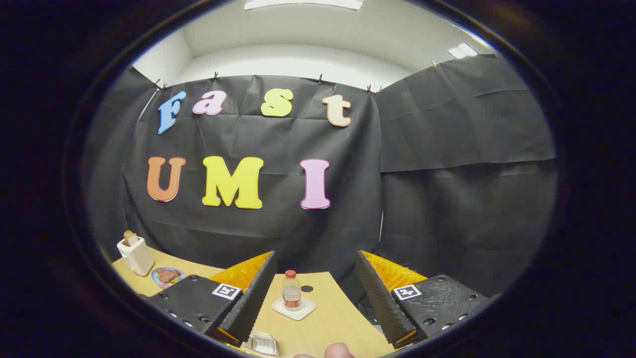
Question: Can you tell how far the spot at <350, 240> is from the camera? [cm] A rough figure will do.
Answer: 97 cm

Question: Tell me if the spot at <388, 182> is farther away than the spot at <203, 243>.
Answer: yes

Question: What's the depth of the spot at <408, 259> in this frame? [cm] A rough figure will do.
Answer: 78 cm

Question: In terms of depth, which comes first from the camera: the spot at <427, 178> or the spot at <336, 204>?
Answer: the spot at <427, 178>

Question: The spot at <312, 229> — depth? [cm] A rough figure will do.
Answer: 91 cm

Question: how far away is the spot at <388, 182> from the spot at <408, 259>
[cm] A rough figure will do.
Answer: 62 cm

